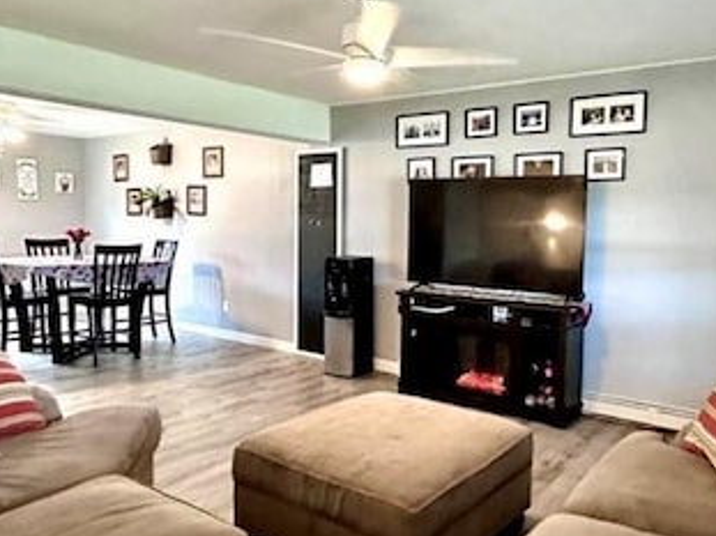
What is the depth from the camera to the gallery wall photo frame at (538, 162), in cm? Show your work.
Opposite edges: (513, 165), (563, 163)
Real size across the line of sight: about 31.0 cm
Size in pixels = sqrt((563 - 513)^2 + (165 - 163)^2) = 50 px
Focal length: about 630 px
Distance = focal length * real size / size in pixels = 630 * 31.0 / 50 = 390.6 cm
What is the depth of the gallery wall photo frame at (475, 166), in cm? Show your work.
Opposite edges: (451, 167), (494, 166)
Real size across the line of sight: about 28.9 cm
Size in pixels = sqrt((494 - 451)^2 + (167 - 166)^2) = 43 px
Distance = focal length * real size / size in pixels = 630 * 28.9 / 43 = 423.4 cm
